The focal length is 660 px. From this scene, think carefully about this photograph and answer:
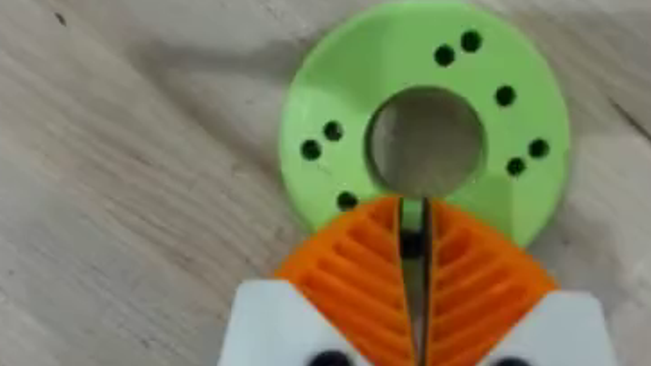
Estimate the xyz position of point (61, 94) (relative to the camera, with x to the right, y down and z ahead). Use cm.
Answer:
(-8.5, -2.9, 22.9)

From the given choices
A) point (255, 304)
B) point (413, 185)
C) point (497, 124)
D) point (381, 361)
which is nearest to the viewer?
point (381, 361)

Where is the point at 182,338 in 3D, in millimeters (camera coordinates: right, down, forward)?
(-49, 54, 232)

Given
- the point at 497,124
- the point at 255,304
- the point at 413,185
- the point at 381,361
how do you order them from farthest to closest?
1. the point at 413,185
2. the point at 497,124
3. the point at 255,304
4. the point at 381,361

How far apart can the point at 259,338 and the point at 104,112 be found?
0.111 meters

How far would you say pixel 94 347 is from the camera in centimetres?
23.6

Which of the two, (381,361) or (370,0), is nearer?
(381,361)

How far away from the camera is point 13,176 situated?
9.18 inches

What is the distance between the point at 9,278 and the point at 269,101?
107 mm

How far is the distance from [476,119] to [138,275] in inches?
4.91

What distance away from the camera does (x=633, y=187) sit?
0.213 m

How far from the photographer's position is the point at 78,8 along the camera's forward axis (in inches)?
8.91

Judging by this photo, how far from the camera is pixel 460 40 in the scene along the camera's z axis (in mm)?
196

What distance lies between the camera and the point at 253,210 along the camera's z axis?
226mm

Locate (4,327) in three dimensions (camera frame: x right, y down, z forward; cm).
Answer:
(-10.8, 5.0, 23.8)

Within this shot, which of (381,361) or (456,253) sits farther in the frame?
(456,253)

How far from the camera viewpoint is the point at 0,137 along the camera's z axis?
9.15 inches

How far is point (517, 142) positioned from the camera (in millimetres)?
196

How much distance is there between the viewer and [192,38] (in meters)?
0.224

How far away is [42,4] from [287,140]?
9.4 centimetres

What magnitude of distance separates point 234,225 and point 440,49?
90mm

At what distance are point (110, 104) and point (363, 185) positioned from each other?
90 mm
